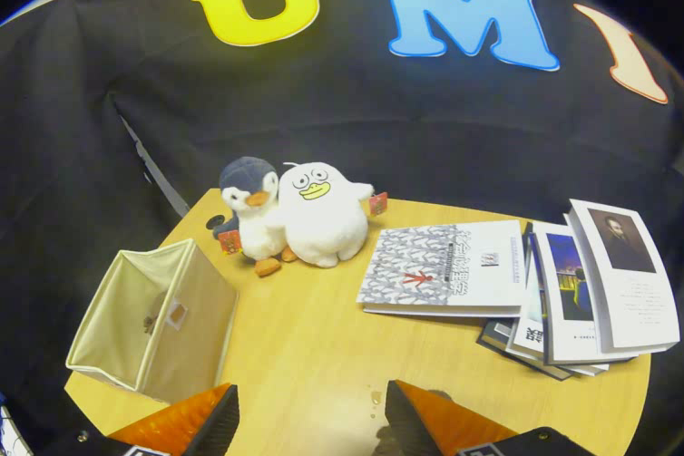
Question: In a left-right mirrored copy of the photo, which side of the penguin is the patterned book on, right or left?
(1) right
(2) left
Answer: (2)

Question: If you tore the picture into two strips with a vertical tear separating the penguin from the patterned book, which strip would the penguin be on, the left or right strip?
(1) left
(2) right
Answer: (1)

